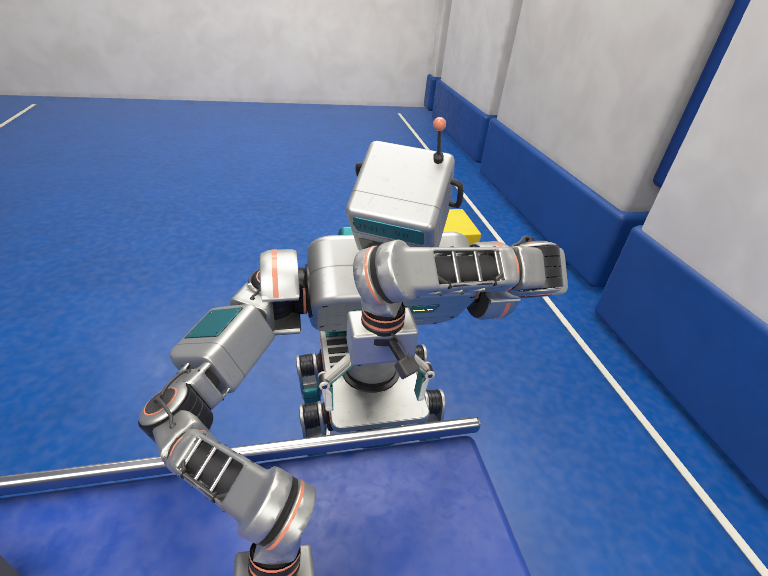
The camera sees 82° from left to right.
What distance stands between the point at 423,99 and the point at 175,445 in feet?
21.491

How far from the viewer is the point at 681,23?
2221mm

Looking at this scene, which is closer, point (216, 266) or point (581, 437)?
point (581, 437)

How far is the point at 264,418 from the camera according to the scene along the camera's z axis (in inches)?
76.48

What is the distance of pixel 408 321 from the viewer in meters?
0.655

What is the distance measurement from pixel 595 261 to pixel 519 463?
159.3cm

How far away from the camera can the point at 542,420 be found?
6.734 feet

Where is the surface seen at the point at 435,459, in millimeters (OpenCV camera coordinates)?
(104, 347, 894)

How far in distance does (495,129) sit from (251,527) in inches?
165.60

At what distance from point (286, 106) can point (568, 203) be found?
4272 mm

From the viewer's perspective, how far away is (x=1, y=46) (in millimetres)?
5109

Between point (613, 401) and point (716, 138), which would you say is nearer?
point (716, 138)

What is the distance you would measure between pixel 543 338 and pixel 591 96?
64.87 inches

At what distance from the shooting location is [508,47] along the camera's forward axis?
4.132 meters

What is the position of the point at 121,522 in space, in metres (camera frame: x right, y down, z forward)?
(-0.446, 0.399, 0.751)

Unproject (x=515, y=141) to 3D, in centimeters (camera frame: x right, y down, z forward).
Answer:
(112.8, -125.6, 378.8)

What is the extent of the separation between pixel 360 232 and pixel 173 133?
475.7 centimetres

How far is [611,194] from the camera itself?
2.765 meters

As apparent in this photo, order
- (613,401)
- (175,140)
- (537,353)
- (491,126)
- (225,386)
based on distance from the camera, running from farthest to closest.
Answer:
1. (175,140)
2. (491,126)
3. (537,353)
4. (613,401)
5. (225,386)

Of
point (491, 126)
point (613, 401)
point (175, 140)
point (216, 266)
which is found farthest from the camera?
point (175, 140)

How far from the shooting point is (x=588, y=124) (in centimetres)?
293.5

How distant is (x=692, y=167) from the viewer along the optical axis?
2.041 meters

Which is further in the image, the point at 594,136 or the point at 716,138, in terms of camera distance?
the point at 594,136
